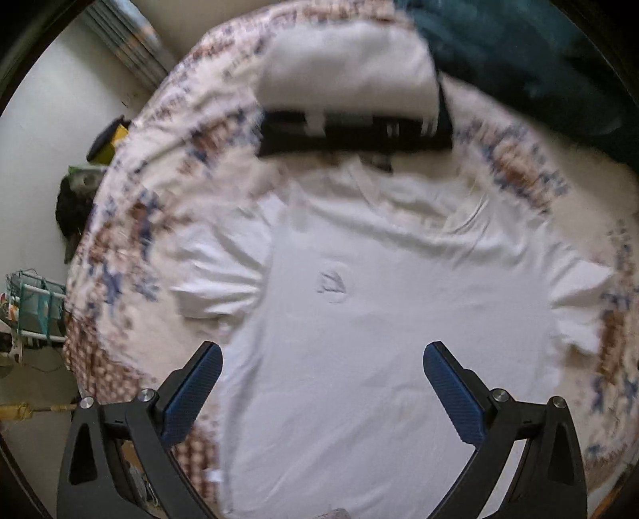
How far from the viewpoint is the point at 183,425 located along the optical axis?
0.201ft

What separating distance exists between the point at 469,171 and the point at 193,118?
556mm

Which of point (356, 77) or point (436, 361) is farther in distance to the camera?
point (356, 77)

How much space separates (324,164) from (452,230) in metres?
0.176

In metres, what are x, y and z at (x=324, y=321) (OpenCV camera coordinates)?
(0.003, 0.051, 0.245)

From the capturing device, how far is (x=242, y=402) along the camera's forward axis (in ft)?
0.777

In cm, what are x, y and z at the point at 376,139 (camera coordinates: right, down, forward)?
(7.3, -17.6, 28.4)

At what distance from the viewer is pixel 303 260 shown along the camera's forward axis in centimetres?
26.6

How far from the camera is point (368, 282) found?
0.246 m

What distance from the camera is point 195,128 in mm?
404

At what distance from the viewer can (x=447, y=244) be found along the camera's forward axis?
23.5 cm

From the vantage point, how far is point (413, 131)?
0.879 feet

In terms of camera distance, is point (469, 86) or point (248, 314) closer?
point (248, 314)

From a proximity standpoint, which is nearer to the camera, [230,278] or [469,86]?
[230,278]

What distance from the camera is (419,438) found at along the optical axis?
189 millimetres

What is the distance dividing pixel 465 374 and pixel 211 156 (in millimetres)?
446

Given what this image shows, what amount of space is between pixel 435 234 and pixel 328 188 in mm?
136

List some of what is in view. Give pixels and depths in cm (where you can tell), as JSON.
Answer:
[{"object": "flowered bedspread", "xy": [131, 224], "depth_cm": 36.5}, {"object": "white T-shirt", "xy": [360, 320], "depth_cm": 23.8}, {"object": "floor", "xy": [40, 436]}]
